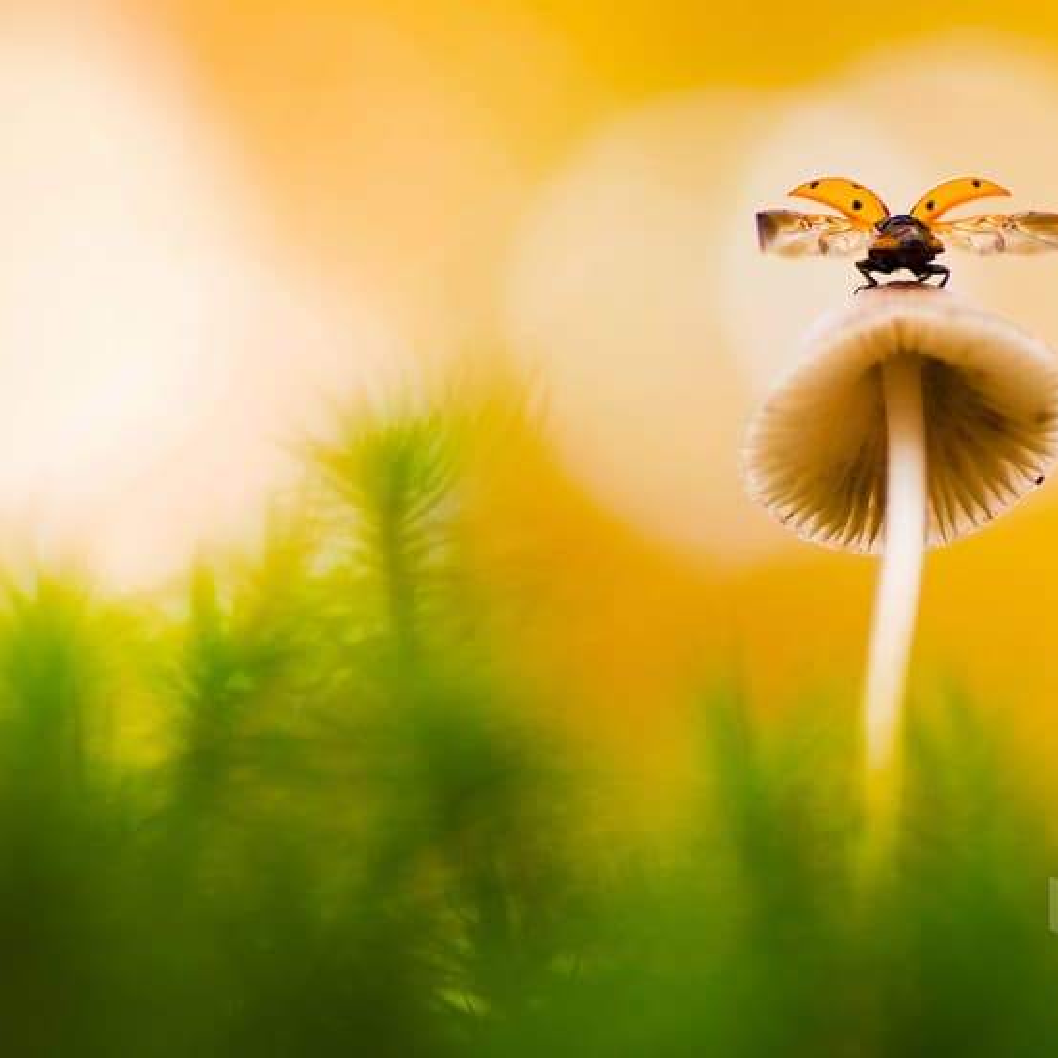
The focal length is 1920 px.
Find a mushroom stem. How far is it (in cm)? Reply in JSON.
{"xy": [897, 568], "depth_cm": 9.6}
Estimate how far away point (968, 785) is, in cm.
6.2
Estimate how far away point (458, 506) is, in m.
0.077
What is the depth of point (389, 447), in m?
0.077
